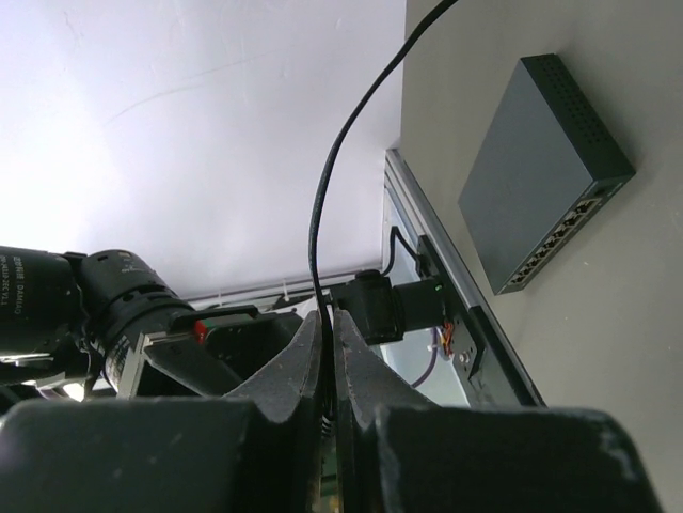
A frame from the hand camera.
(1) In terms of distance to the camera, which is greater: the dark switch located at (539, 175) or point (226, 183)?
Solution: Point (226, 183)
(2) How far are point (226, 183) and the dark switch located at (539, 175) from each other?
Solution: ~58.2 cm
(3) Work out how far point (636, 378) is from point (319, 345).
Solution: ~23.4 cm
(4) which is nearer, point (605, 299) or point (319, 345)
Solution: Point (319, 345)
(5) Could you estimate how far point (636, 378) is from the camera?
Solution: ~24.5 cm
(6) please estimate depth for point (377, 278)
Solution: ~51.9 cm
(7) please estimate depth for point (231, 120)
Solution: ~66.1 cm
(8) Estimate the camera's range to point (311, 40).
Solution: ~59.8 cm
